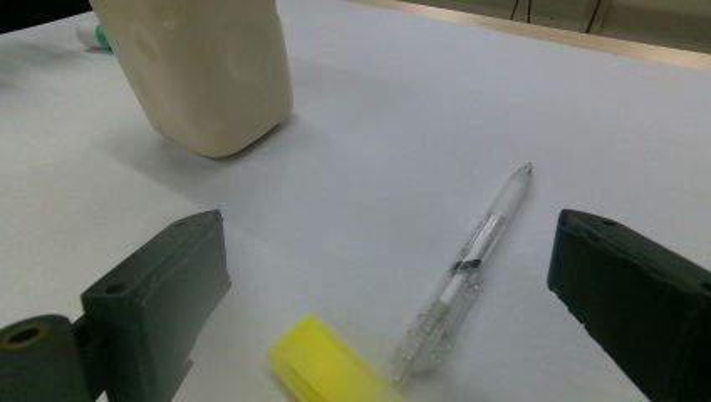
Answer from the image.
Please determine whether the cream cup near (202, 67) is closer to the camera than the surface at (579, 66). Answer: yes
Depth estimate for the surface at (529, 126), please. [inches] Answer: It's roughly 9.7 in from the lens.
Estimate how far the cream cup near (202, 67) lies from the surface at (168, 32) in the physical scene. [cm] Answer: They're about 2.1 cm apart.
